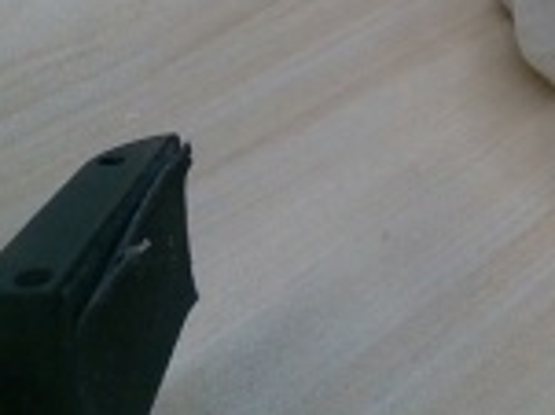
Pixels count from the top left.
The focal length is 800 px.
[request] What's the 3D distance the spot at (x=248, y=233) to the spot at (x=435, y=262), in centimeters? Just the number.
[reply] 3.7
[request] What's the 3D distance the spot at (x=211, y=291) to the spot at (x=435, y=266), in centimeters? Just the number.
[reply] 4.3
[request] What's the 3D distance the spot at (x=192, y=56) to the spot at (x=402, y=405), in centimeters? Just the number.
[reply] 8.5
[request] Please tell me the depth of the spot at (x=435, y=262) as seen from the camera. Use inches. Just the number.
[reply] 6.1
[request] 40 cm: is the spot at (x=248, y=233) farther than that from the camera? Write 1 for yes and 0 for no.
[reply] 0
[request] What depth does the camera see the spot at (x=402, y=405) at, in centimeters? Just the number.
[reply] 14.0
